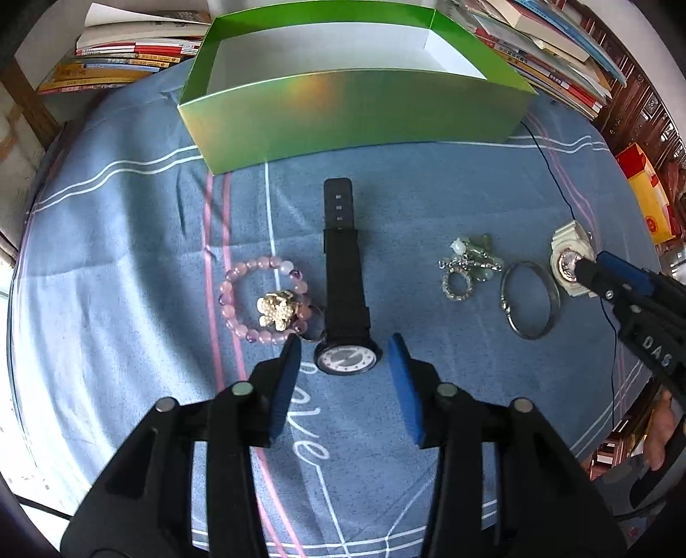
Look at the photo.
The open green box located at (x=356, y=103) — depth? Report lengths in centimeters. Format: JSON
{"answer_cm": 14.4}
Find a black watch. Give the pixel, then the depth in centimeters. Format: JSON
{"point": [346, 301], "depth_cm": 12.1}
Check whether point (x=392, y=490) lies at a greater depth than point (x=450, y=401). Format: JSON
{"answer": true}
